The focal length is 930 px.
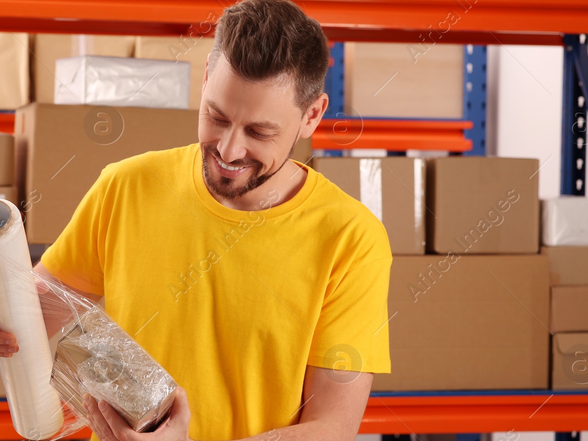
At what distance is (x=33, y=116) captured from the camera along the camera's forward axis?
241 centimetres

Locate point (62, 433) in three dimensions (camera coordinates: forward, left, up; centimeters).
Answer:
(143, 36, -33)

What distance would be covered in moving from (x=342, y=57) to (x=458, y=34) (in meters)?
1.00

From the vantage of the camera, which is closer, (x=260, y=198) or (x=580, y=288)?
(x=260, y=198)

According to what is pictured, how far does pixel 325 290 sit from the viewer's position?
1.40 m

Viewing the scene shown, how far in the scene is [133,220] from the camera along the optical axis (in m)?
1.42

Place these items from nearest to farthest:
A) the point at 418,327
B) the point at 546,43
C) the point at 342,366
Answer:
the point at 342,366, the point at 418,327, the point at 546,43

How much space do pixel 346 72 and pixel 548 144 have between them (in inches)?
33.7

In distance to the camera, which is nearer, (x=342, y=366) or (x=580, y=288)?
(x=342, y=366)

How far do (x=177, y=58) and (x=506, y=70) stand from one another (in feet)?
4.47

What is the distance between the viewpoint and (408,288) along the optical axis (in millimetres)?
2584

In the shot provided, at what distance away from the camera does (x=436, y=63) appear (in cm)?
370

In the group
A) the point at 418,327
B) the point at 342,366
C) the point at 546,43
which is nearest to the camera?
the point at 342,366

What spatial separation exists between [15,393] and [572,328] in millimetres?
1791

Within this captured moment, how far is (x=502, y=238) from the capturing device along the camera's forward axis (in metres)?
2.65

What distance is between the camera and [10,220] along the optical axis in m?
1.17

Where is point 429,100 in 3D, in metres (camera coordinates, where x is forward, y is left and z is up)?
(3.74, -0.53, 0.47)

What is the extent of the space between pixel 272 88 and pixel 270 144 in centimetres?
8

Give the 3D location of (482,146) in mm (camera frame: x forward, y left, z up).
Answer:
(3899, -769, 301)

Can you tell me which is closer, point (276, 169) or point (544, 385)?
point (276, 169)

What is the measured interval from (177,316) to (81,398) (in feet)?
0.65

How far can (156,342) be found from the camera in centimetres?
138

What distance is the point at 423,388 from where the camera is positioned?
260 cm
